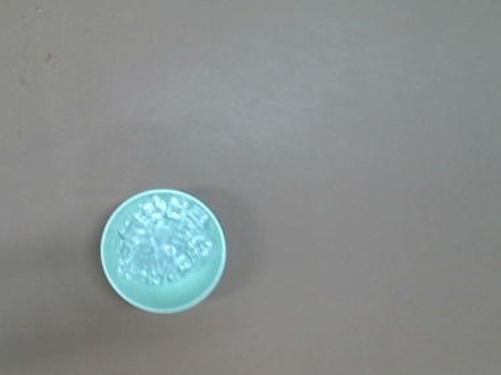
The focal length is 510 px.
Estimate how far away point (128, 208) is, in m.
0.553
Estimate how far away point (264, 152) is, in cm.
57.8
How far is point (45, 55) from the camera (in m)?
0.558
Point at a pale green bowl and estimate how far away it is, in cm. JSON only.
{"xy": [177, 295], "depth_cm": 57.1}
